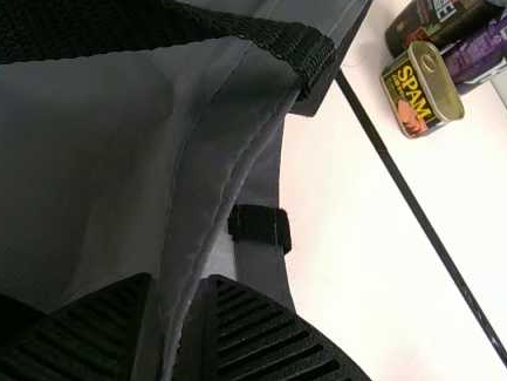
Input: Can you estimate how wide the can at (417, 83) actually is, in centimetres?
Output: 6.5 centimetres or so.
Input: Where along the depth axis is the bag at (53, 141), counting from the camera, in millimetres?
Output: About 211 millimetres from the camera.
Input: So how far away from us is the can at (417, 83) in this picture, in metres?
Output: 0.464 metres from the camera.
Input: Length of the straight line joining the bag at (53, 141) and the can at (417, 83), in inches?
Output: Around 15.7 inches.
